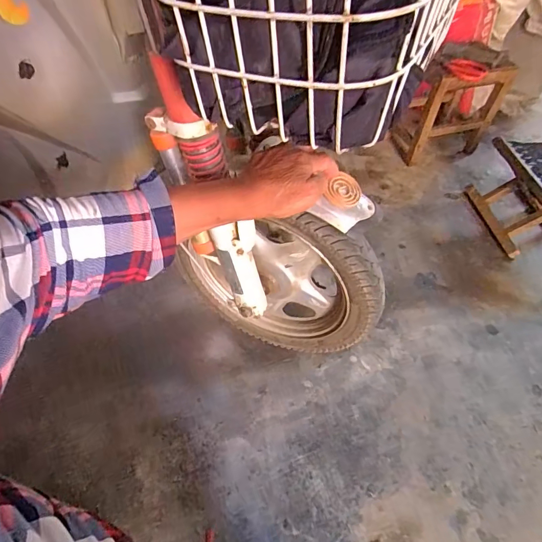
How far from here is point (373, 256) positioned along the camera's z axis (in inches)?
23.83

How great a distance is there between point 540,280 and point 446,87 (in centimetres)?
58.3

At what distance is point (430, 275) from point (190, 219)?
0.789 meters

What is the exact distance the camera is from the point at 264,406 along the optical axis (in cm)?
79.5

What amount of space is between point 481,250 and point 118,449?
1006mm

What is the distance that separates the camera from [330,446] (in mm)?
751

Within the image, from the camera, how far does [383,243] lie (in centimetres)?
107.6

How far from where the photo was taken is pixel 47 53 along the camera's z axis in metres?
0.448

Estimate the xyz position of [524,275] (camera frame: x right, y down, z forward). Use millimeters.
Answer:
(665, 11, 1038)

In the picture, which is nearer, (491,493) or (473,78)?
(491,493)

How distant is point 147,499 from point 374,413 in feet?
1.469

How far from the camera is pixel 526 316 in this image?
0.965 metres

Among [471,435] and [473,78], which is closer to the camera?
[471,435]

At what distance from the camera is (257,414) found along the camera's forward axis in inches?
30.89

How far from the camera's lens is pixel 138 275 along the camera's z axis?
16.71 inches

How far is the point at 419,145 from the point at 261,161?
0.942 metres

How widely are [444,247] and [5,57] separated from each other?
101.9 cm

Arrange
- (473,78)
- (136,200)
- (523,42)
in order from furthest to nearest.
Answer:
(523,42)
(473,78)
(136,200)

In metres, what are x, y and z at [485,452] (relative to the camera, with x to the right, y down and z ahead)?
(0.411, 0.348, 0.760)

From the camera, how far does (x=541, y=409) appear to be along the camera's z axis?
82.7cm

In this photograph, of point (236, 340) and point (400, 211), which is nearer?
point (236, 340)

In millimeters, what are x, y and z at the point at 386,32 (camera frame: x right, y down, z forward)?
(78, -161, 268)

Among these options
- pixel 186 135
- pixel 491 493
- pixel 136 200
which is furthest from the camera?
pixel 491 493
